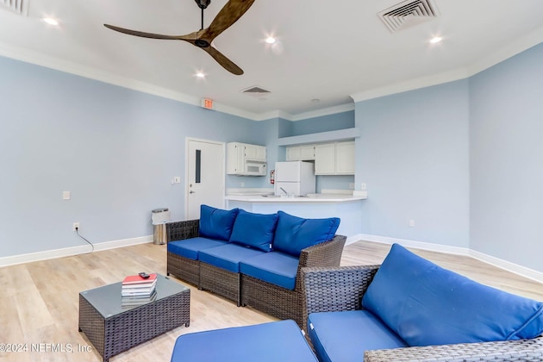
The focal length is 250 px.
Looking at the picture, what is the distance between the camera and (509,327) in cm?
83

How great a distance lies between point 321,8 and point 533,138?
115 inches

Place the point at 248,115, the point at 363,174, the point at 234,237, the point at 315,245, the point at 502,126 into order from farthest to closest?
the point at 248,115, the point at 363,174, the point at 502,126, the point at 234,237, the point at 315,245

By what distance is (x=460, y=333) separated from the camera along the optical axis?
2.97ft

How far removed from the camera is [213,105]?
18.7 feet

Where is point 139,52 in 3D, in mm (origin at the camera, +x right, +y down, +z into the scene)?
(-1814, -1766, 3469)

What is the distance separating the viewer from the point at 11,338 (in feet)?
6.05

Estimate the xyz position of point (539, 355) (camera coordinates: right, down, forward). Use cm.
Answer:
(80, 52, 75)

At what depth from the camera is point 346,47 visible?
3.36 m

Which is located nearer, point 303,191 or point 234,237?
point 234,237

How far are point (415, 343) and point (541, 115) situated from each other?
3479 millimetres

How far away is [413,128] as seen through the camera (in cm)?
446

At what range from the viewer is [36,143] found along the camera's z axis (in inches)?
140

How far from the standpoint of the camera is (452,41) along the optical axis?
127 inches

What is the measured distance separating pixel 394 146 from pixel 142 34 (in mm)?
4227

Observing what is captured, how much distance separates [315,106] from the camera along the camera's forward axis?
19.8ft

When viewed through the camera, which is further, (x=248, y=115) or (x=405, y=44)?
(x=248, y=115)

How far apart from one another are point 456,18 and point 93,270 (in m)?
5.19

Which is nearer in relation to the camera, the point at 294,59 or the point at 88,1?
the point at 88,1

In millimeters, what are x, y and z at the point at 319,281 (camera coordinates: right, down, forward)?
(278, 584, 1468)

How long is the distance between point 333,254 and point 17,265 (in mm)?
4103

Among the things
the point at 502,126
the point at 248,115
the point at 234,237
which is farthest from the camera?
the point at 248,115

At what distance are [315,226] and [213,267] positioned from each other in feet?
3.55
